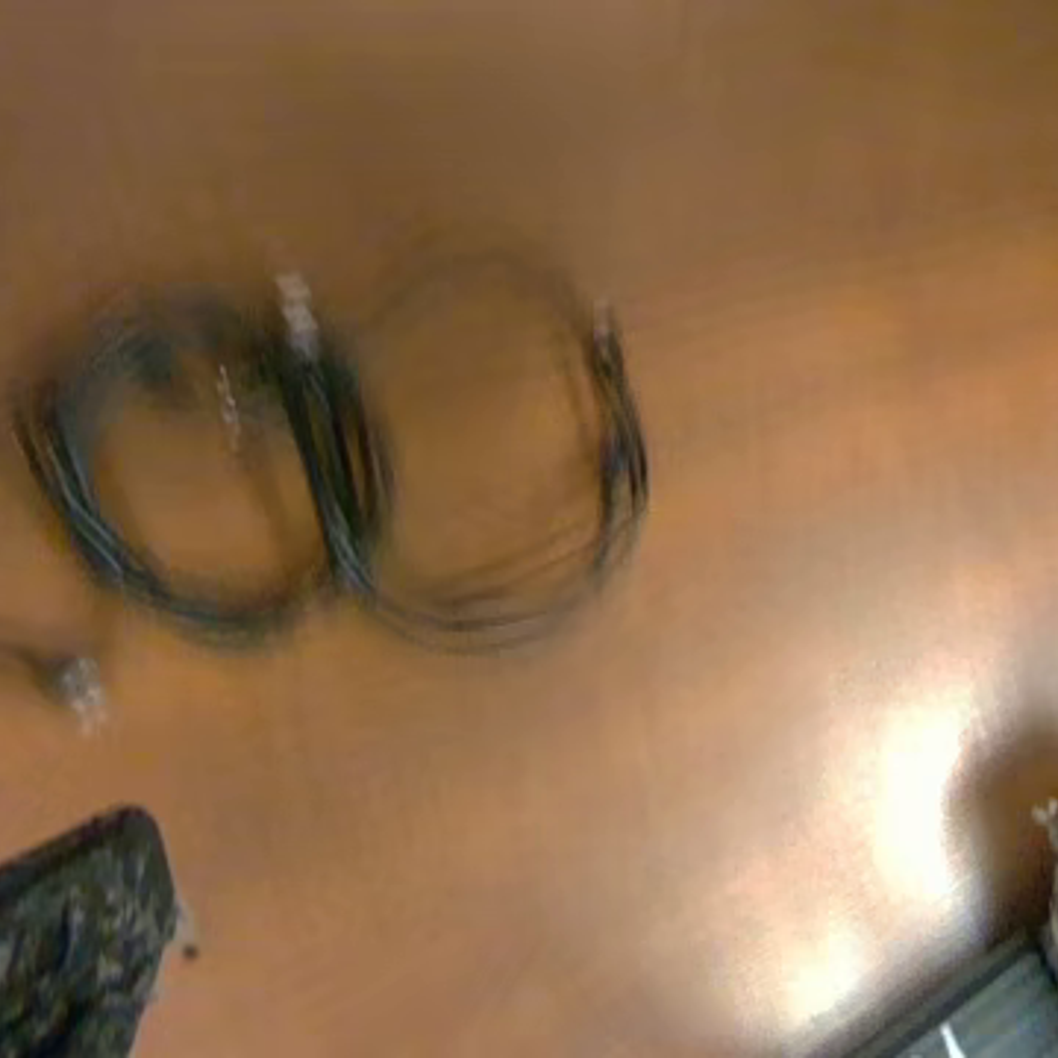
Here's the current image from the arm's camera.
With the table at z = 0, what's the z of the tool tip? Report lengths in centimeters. 29.3
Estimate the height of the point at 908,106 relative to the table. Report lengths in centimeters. 0.0
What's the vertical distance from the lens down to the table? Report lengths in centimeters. 38.7
